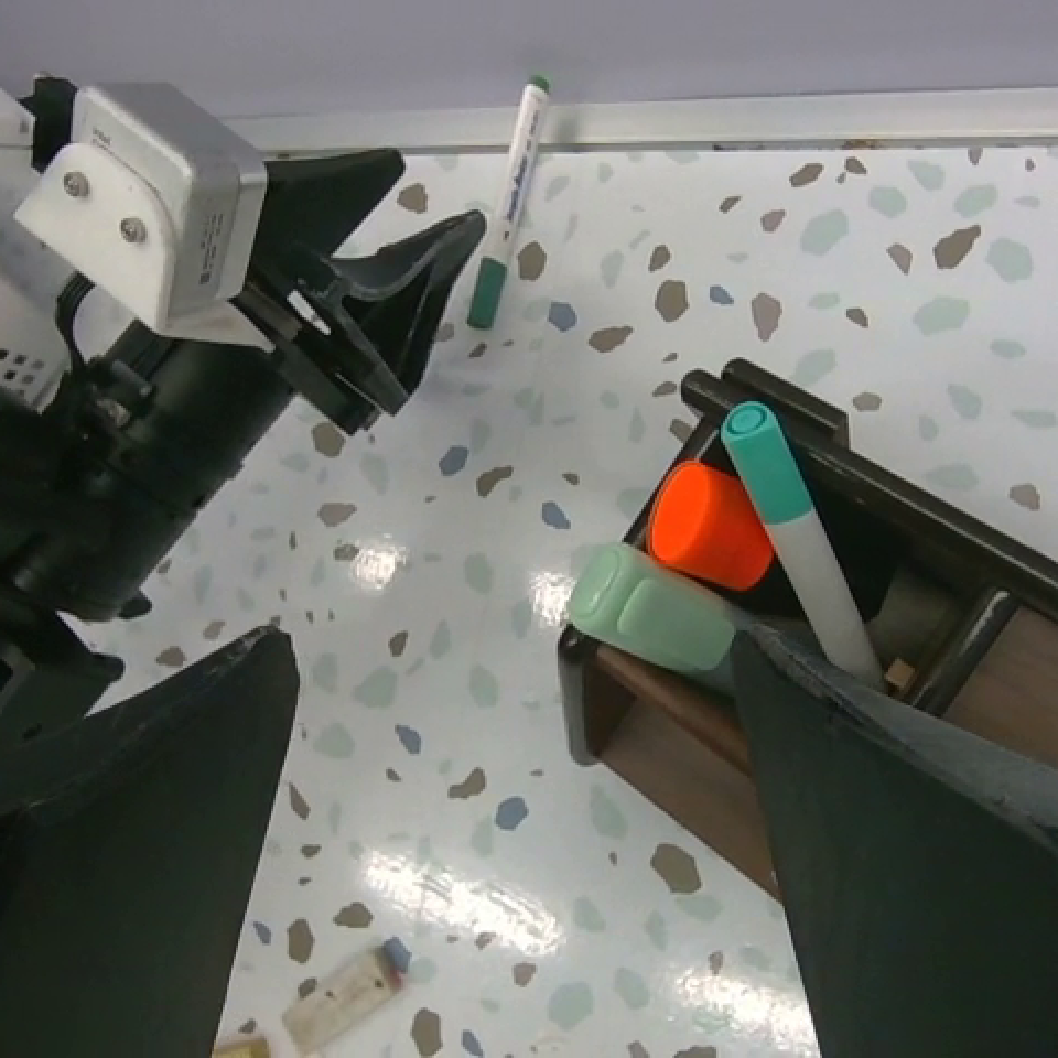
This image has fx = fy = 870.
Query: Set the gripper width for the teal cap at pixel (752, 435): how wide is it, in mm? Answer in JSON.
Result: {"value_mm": 13}
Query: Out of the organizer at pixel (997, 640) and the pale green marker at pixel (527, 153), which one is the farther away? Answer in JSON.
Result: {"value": "pale green marker"}
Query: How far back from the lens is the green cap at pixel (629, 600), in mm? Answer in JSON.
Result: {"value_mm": 201}
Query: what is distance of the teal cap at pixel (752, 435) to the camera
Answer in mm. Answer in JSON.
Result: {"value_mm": 190}
